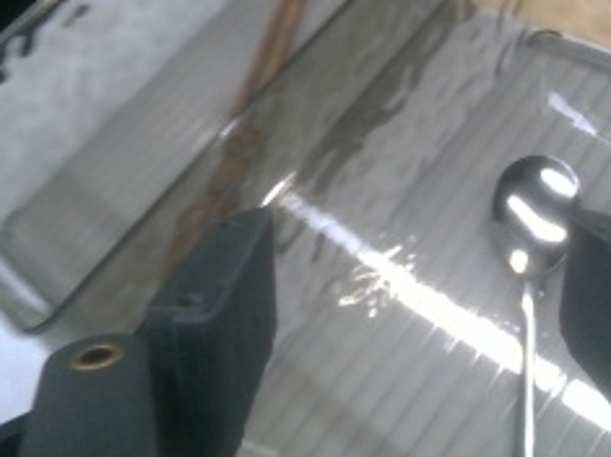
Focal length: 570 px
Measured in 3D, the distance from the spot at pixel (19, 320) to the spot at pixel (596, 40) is 275 millimetres.
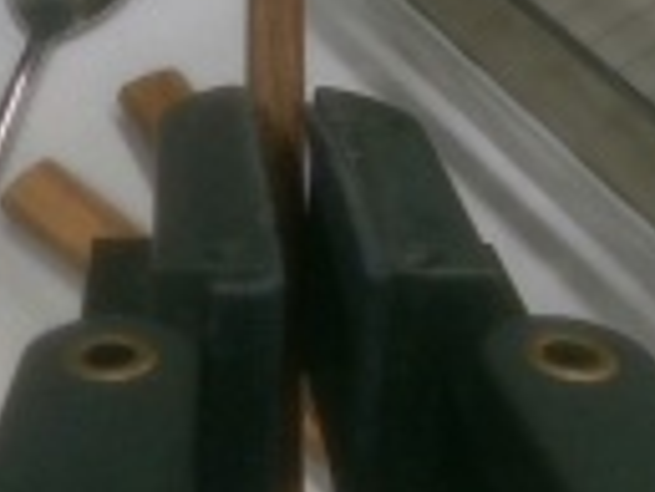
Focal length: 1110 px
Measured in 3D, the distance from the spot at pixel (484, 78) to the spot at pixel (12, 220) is 118 millimetres.
